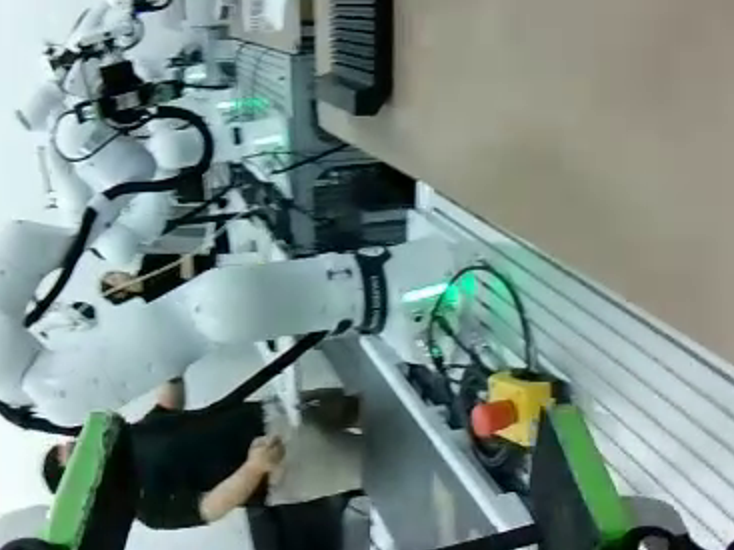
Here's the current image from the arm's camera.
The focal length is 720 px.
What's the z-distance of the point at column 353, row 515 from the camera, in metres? 3.214
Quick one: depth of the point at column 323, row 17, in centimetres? 102.2
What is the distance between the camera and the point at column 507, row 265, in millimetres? 933
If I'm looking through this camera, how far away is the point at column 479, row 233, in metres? 0.988
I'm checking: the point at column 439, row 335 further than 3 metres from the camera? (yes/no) no
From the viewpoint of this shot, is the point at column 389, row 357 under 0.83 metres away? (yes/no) no
